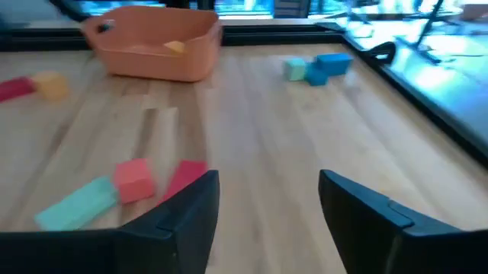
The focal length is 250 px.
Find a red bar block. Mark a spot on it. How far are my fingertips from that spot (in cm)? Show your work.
Where the fingertips would meet: pixel (272, 180), depth ≈ 10.9 cm
Red bar block: pixel (133, 177), depth ≈ 22.9 cm
Ahead = object depth − fingertip depth = 22.9 − 10.9 = 12.0 cm
Right of the fingertips ≈ -11.8 cm
Down from the fingertips ≈ 1.8 cm
Total distance = √(ahead² + right² + down²) = √(12.0² + (-11.8)² + 1.8²) = 16.9 cm
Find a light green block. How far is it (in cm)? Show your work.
Pixel: (295, 64)
Opposite edges: (284, 69), (306, 69)
Apparent size = 306 − 284 = 22 px
True size ≈ 3.8 cm
Depth = focal length × true size ÷ apparent size = 250 × 3.8 ÷ 22 = 43.2 cm
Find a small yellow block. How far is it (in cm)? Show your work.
Pixel: (49, 81)
Opposite edges: (49, 71), (49, 100)
Apparent size = 100 − 71 = 29 px
True size ≈ 4.1 cm
Depth = focal length × true size ÷ apparent size = 250 × 4.1 ÷ 29 = 35.3 cm
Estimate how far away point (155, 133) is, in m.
0.319
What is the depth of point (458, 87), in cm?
215.7
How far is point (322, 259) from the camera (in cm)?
20.9
